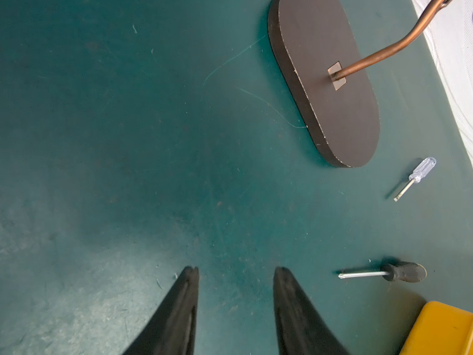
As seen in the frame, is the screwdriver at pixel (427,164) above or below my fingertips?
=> above
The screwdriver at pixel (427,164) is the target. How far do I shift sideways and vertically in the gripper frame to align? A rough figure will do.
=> right: 0.33 m and down: 0.08 m
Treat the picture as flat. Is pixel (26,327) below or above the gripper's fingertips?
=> below
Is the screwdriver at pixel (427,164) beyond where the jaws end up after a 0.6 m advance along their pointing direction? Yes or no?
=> no
